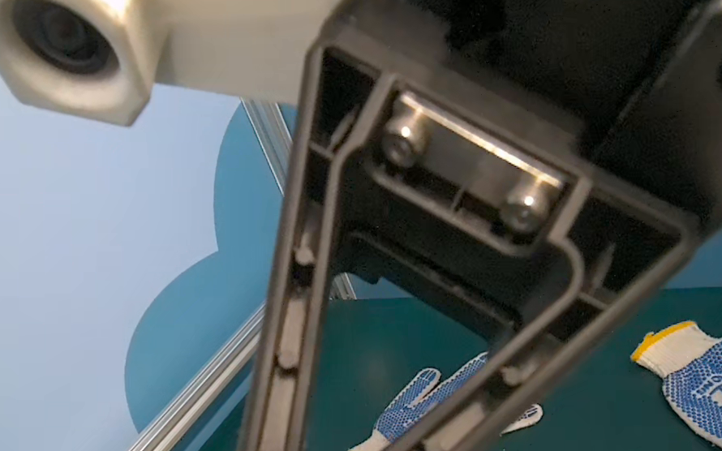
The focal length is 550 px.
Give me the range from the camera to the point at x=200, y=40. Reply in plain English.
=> Looking through the camera, the point at x=200, y=40 is about 12.3 centimetres away.
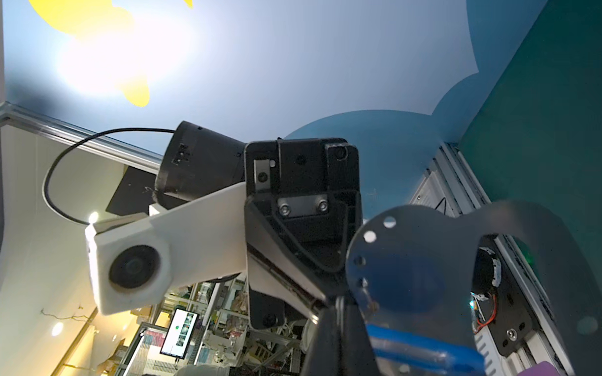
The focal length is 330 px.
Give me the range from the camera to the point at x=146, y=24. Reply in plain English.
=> Looking through the camera, the point at x=146, y=24 is about 64.4 centimetres away.
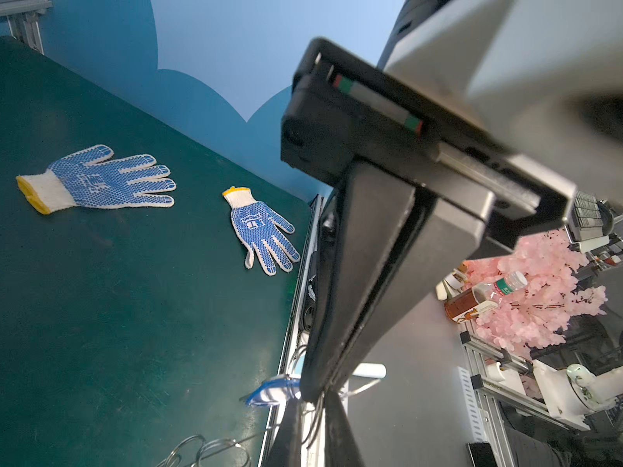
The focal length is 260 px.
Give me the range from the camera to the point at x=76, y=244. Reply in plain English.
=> Looking through the camera, the point at x=76, y=244 is about 39.4 centimetres away.
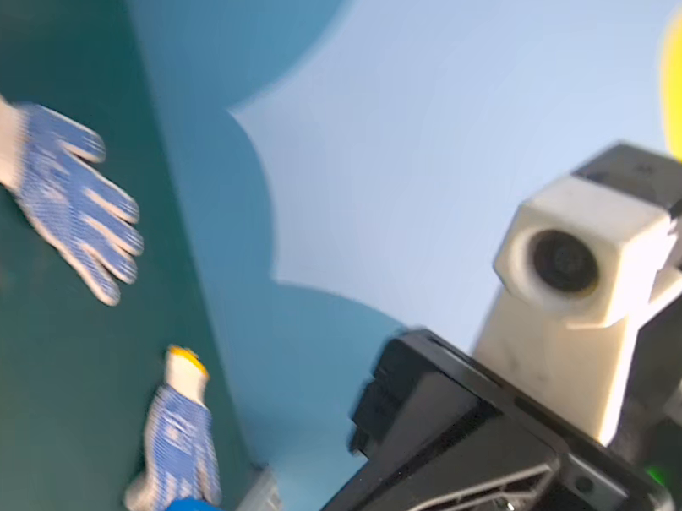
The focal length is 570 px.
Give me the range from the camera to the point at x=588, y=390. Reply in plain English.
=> Looking through the camera, the point at x=588, y=390 is about 21.2 centimetres away.
